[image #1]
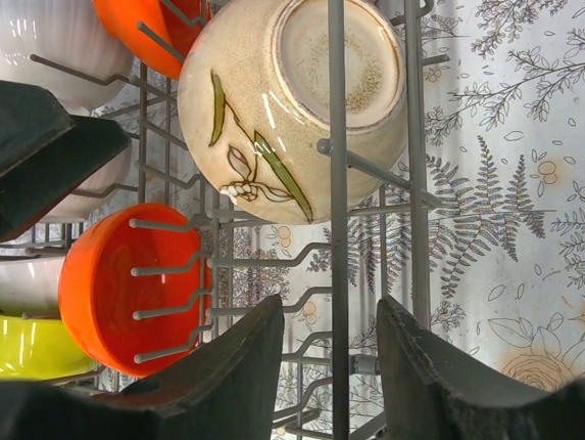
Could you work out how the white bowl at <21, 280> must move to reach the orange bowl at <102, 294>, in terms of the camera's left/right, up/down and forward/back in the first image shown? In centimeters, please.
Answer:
7.9 cm right, 0.4 cm down and 4.6 cm back
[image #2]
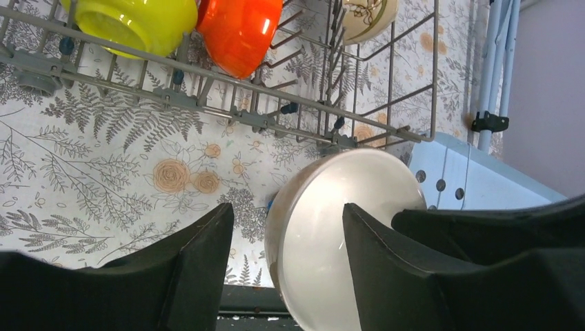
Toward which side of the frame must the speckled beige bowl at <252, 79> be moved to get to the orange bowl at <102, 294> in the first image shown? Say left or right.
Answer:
Left
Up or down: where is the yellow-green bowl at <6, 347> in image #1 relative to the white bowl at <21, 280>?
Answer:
Down
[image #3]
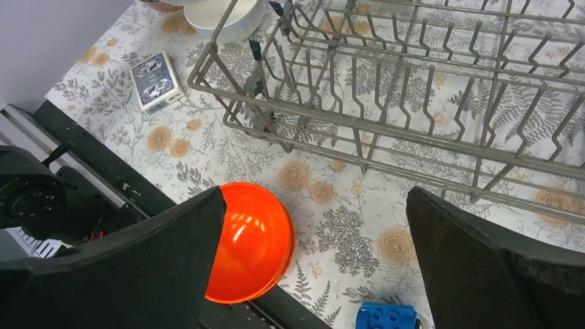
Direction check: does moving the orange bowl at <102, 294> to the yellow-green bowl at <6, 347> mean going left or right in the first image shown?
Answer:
Left
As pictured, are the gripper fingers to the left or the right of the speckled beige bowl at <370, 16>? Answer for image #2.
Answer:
Left
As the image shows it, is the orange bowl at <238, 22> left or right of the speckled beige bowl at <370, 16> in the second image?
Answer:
Left
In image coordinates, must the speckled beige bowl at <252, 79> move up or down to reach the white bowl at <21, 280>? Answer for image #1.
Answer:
Down
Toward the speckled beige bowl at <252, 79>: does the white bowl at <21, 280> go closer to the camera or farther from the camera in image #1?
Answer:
Closer
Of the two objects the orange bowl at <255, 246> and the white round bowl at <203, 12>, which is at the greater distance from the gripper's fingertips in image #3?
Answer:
The white round bowl
